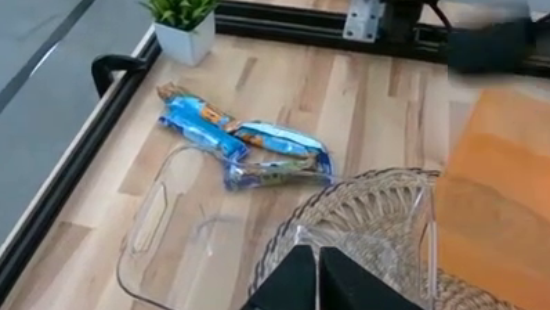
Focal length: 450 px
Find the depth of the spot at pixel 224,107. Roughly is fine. about 0.64 meters
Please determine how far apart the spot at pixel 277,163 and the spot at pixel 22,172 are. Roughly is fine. about 1.43 meters
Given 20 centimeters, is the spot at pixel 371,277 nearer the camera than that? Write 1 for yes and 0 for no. 1
